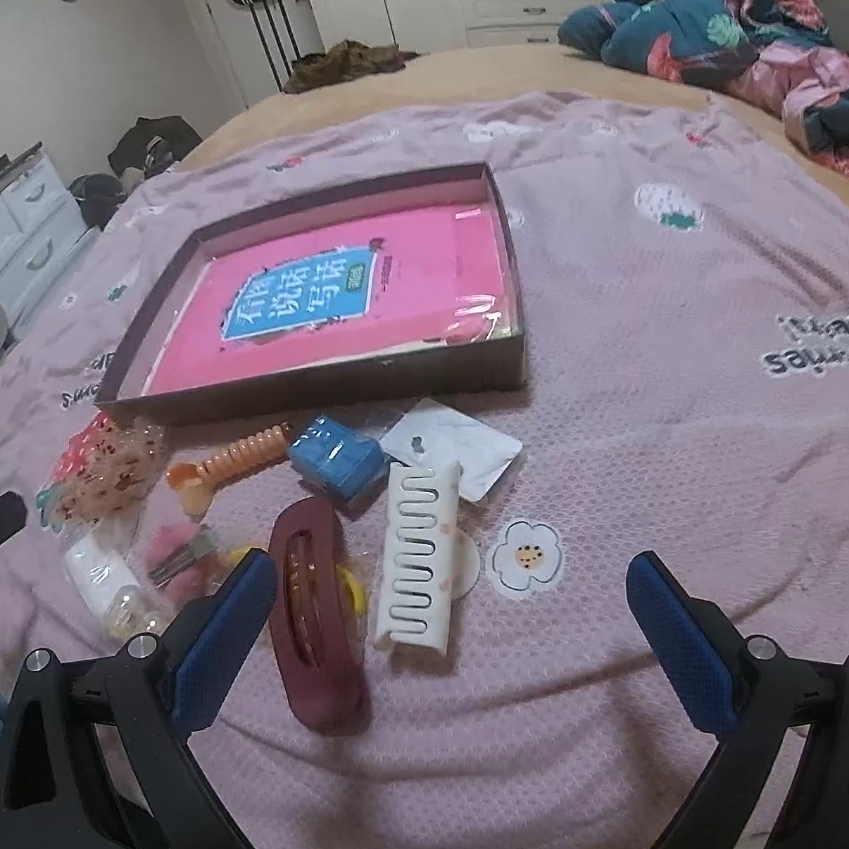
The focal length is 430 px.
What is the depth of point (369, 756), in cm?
13.5
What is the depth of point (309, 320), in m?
0.288
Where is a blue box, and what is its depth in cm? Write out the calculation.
Position in the image: (336, 457)
Edges: (319, 490), (360, 434)
Size in pixels = √((360 − 319)² + (490 − 434)²) = 69 px
Actual size ≈ 3.3 cm
Depth = focal length × actual size / size in pixels = 430 × 3.3 / 69 = 20.6 cm
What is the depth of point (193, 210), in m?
0.463
